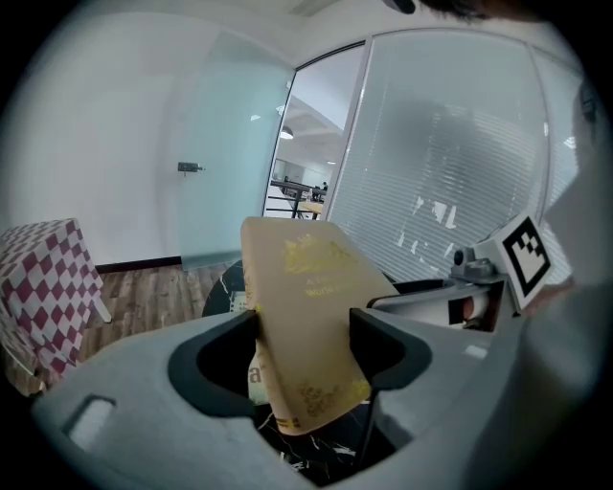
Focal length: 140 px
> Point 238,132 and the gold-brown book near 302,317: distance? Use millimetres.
About 1591 millimetres
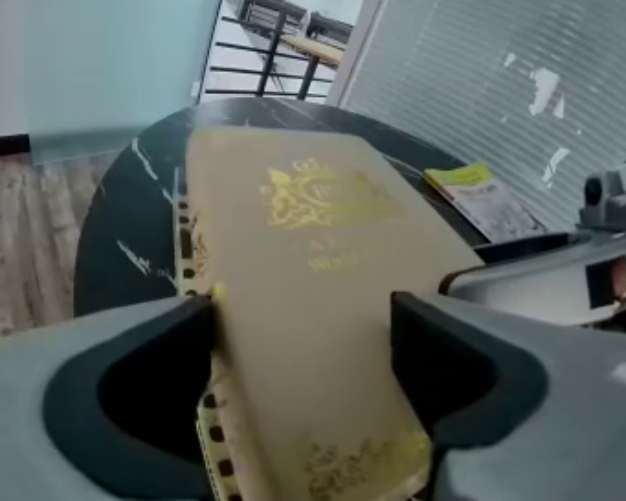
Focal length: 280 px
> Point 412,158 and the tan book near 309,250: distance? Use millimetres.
About 497 millimetres
